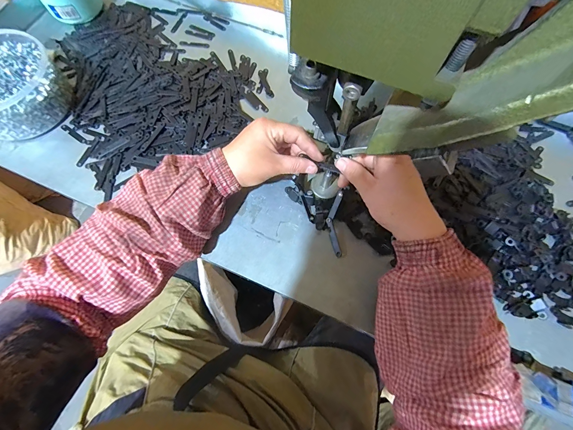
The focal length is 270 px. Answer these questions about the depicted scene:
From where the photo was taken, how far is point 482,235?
1.148 ft

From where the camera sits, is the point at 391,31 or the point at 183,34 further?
the point at 183,34

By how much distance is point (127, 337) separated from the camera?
555mm

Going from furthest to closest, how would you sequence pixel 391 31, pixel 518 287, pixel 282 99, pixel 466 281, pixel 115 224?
1. pixel 282 99
2. pixel 518 287
3. pixel 115 224
4. pixel 466 281
5. pixel 391 31

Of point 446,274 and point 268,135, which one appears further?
point 268,135

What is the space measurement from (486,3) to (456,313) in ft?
0.75

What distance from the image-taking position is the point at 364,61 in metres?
0.14

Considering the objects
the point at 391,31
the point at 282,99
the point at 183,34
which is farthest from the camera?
the point at 183,34

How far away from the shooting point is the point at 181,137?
0.40 metres

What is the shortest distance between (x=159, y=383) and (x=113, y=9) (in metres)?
0.66

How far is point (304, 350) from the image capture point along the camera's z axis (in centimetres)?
53.2

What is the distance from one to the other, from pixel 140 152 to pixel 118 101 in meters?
0.10

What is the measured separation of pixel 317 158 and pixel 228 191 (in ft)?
0.38

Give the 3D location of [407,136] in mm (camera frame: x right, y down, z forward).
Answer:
(82, -53, 184)

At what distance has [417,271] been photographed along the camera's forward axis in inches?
9.84

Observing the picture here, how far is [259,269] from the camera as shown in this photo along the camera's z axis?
0.34m

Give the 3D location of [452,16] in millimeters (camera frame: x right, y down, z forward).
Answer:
(69, -82, 113)

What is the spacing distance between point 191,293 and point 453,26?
1.989ft

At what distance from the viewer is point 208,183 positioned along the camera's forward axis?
30.2 centimetres

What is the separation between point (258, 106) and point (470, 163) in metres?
0.32

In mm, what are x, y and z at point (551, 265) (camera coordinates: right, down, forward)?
(329, 63, 338)

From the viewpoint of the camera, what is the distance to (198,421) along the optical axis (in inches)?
10.77

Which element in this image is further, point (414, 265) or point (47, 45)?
point (47, 45)
